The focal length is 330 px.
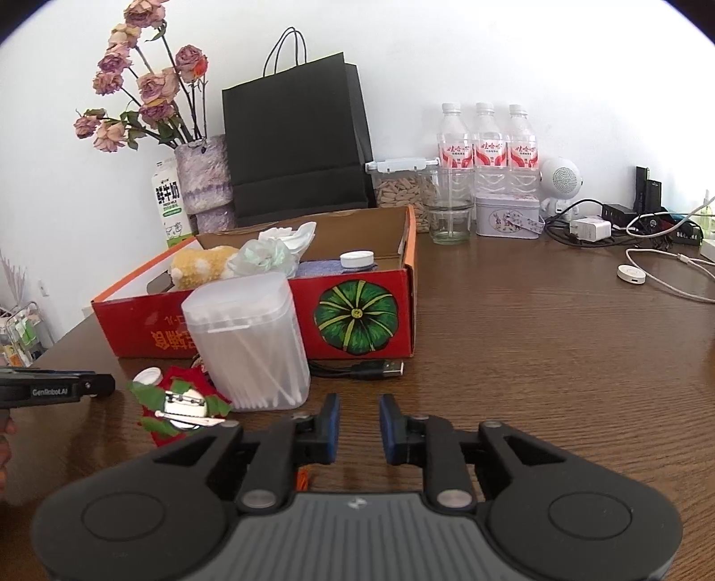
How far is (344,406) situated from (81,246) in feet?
4.094

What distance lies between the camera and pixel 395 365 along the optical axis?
22.9cm

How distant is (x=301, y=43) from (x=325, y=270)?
1.770 ft

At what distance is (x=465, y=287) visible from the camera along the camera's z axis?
0.340 metres

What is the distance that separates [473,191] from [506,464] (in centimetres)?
50.8

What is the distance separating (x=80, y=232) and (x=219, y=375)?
1.173 meters

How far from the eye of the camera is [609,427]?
152mm

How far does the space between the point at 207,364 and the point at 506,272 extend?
13.01 inches

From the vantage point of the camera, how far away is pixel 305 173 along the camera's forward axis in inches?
20.67

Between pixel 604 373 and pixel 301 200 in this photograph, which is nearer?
pixel 604 373

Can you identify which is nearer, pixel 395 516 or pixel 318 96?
pixel 395 516

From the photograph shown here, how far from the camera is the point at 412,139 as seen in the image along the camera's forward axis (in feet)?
1.834

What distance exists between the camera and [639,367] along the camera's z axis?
0.186 m

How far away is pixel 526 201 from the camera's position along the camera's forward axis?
44.3 cm

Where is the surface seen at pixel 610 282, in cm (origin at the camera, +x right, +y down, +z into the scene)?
(29.9, -4.8, 31.0)

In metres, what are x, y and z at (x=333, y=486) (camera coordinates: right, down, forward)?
(-0.013, 0.086, 0.159)

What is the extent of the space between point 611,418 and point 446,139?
0.514 metres

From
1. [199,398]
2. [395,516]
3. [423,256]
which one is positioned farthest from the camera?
[423,256]

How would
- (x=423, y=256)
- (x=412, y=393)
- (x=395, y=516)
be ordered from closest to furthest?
1. (x=395, y=516)
2. (x=412, y=393)
3. (x=423, y=256)

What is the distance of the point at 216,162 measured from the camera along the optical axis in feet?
1.812

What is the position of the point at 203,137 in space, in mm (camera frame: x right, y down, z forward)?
(-300, -360, 522)

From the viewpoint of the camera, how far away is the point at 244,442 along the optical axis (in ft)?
0.267
